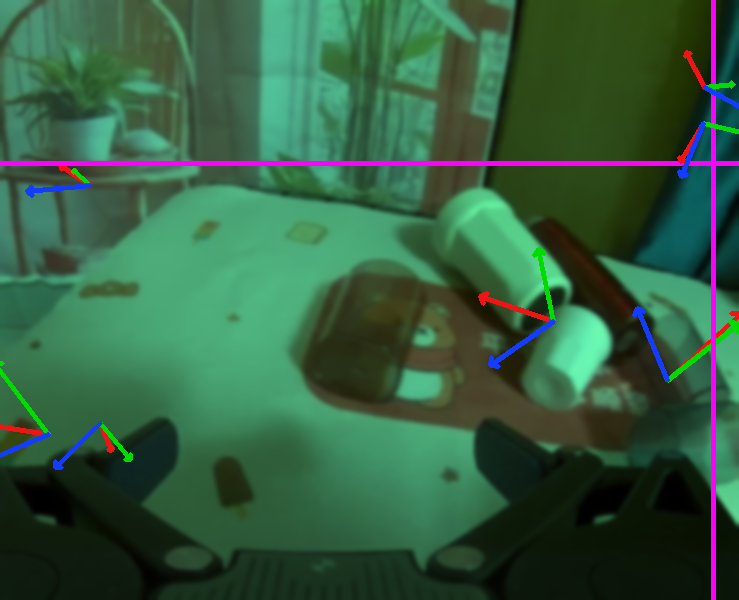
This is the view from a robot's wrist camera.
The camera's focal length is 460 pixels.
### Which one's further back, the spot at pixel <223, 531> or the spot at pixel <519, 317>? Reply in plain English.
I think the spot at pixel <519, 317>.

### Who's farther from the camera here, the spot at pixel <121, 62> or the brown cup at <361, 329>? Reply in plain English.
Looks like the spot at pixel <121, 62>.

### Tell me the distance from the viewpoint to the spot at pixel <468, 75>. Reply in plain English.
Somewhere near 0.665 m.

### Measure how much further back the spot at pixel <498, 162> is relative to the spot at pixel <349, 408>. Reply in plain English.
Around 0.418 m, I think.

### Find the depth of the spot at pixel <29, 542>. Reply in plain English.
The camera is 0.049 m from the spot at pixel <29, 542>.

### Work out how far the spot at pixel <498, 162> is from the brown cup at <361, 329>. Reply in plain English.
Roughly 0.552 m.

